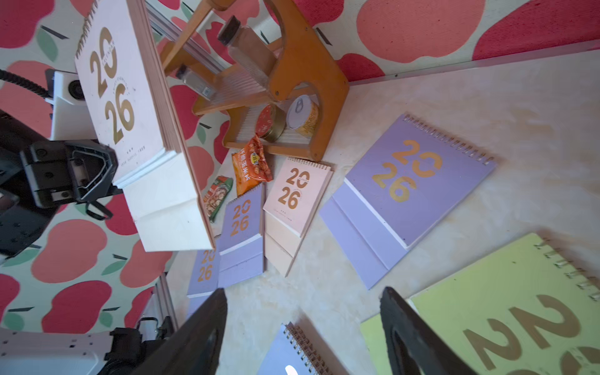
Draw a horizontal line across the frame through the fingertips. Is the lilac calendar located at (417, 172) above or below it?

Above.

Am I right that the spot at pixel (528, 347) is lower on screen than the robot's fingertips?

Yes.

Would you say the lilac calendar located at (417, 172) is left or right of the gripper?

Right.

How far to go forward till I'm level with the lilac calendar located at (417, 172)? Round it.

~0.21 m.

